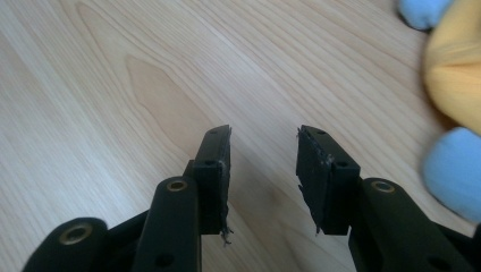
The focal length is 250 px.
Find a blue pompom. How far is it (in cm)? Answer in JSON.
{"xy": [453, 172], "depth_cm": 11.3}
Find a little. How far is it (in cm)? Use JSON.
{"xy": [460, 84], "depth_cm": 12.7}
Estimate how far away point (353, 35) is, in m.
0.162
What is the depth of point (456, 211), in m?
0.117
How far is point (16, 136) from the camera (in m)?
0.124
